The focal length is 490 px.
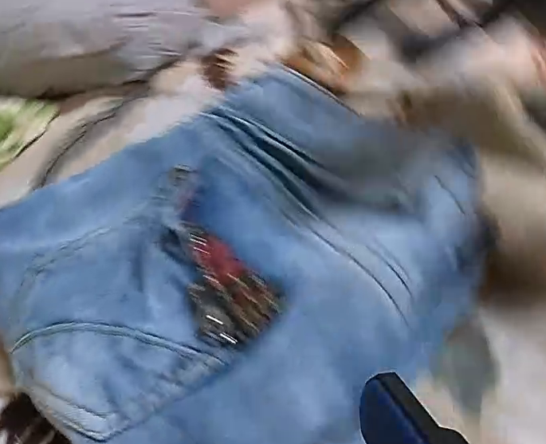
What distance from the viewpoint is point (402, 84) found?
373mm

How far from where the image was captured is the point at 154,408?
163 mm

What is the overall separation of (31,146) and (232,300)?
38.0 cm

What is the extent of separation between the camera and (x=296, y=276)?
7.22 inches

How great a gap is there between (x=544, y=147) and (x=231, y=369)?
0.871 ft

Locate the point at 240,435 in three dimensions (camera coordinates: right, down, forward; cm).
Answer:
(-0.8, 6.9, 14.8)

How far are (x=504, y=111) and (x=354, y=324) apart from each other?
22.9cm

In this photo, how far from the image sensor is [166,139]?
0.267 m

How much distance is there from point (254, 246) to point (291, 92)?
110 millimetres

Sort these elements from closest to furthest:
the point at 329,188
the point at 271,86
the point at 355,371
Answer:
1. the point at 355,371
2. the point at 329,188
3. the point at 271,86

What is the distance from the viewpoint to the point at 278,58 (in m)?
0.510

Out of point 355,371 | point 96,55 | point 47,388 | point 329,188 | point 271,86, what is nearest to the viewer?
point 355,371

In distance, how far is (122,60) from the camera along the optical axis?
48.5cm

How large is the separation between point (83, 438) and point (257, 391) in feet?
0.232

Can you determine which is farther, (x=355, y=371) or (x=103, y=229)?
(x=103, y=229)

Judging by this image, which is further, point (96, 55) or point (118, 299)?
point (96, 55)

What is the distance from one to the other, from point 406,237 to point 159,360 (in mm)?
104

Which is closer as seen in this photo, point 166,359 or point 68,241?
point 166,359

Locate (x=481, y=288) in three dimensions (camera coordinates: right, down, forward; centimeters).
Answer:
(11.0, 3.2, 23.7)

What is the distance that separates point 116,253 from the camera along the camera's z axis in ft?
0.695

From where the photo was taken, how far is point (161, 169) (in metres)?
0.253

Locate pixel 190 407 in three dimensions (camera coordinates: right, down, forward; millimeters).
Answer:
(-27, 64, 159)

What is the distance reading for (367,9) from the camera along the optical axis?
0.190 metres
